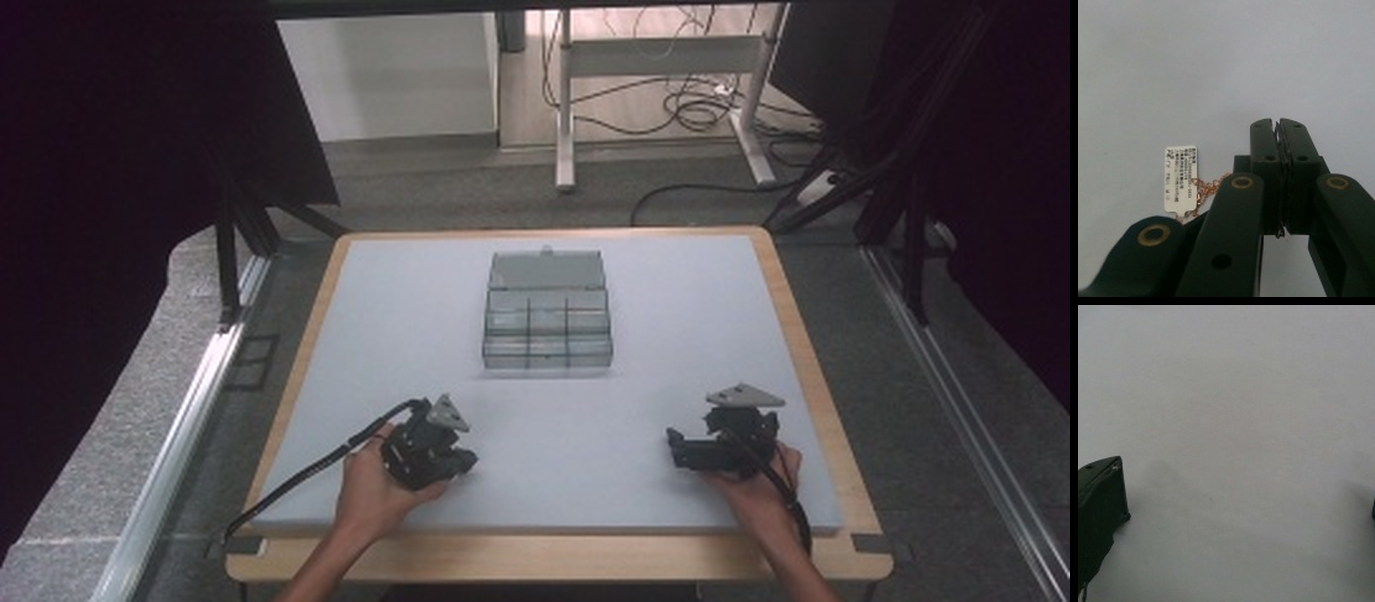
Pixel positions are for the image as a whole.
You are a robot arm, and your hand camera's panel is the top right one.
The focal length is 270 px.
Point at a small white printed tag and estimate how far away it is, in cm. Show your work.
Location: (1180, 175)
Endpoints: (1181, 146), (1181, 216)
Span in pixels = 216 - 146 = 70 px
Physical span ≈ 3.3 cm
Depth = focal length * physical span / span in pixels = 270 * 3.3 / 70 = 12.7 cm
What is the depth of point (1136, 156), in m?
0.128
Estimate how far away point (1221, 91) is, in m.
0.137
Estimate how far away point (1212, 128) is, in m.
0.133
